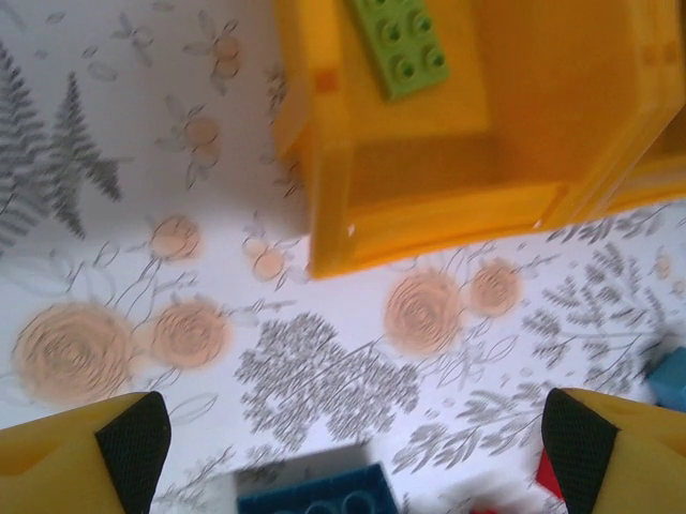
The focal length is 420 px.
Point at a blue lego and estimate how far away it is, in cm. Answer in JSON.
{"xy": [358, 492], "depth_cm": 17.0}
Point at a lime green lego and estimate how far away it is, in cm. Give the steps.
Pixel: (403, 43)
Edge pixels: (370, 50), (433, 24)
Apparent size = sqrt((433 - 370)^2 + (50 - 24)^2) = 68 px
Real size ≈ 3.1 cm
Distance = focal length * real size / apparent size = 420 * 3.1 / 68 = 19.1 cm
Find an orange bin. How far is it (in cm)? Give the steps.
Pixel: (563, 88)
Edge pixels: (274, 138), (657, 135)
Apparent size = sqrt((657 - 274)^2 + (138 - 135)^2) = 383 px
Real size ≈ 14.5 cm
Distance = focal length * real size / apparent size = 420 * 14.5 / 383 = 15.9 cm
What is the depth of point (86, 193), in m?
0.158
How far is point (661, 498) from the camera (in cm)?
6.0
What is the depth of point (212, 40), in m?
0.171
